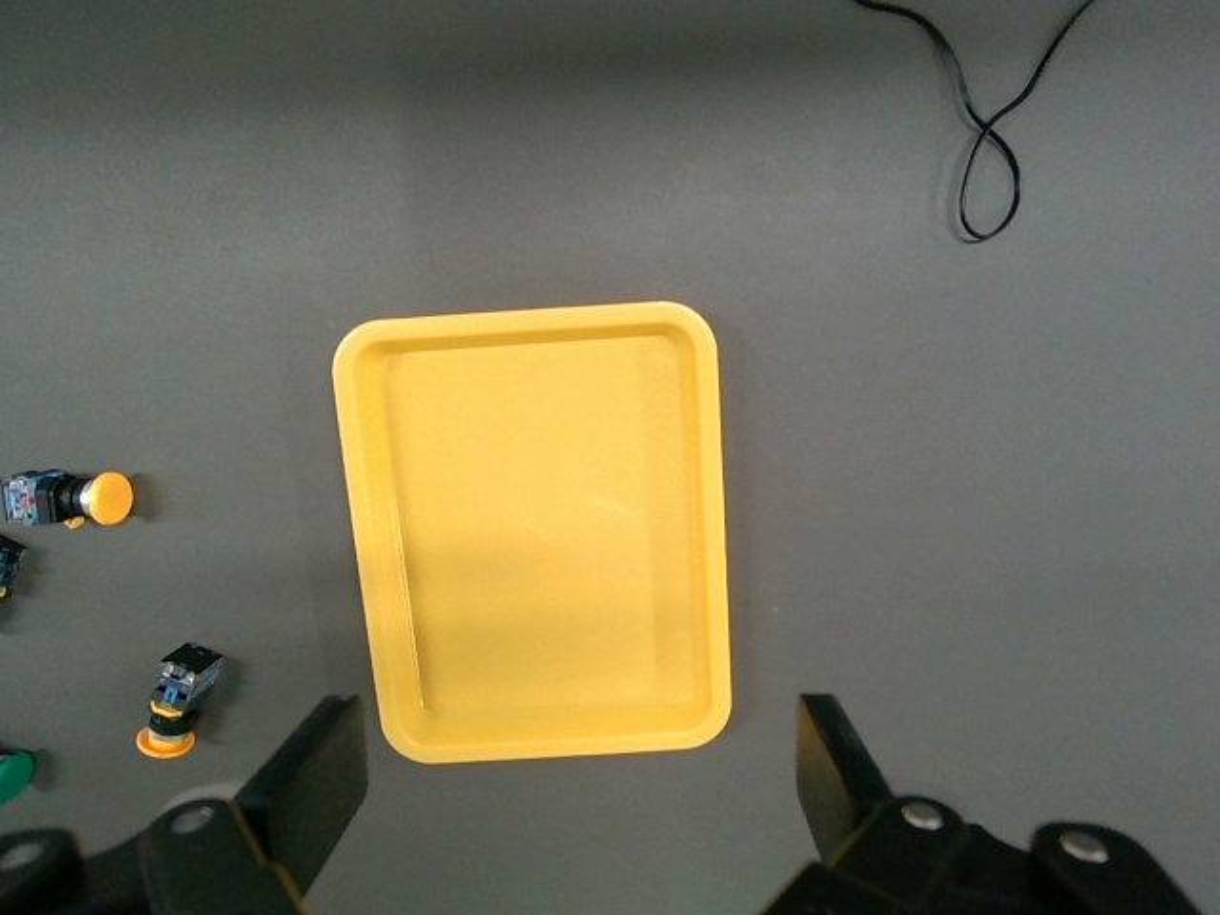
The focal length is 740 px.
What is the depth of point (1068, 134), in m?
0.502
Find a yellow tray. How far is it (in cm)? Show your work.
Pixel: (534, 345)
Edge pixels: (522, 312), (549, 757)
Apparent span = sqrt((549 - 522)**2 + (757 - 312)**2) = 446 px
True span ~ 33.0 cm
Depth = focal length * true span / apparent span = 740 * 33.0 / 446 = 54.8 cm
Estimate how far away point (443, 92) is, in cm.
50.1
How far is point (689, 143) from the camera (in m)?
0.505
